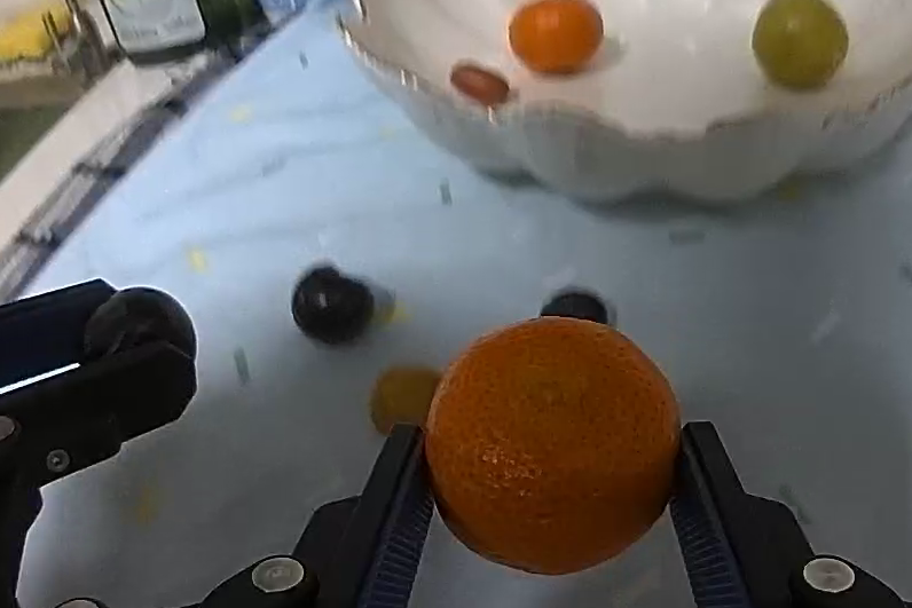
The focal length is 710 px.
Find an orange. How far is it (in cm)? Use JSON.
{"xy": [550, 425], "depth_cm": 10.6}
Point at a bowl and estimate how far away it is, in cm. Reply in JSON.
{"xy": [677, 110], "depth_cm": 32.5}
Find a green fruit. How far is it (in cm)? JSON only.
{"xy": [799, 38], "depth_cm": 30.6}
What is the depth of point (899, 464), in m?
0.190
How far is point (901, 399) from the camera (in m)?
0.206
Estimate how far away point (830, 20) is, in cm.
30.2
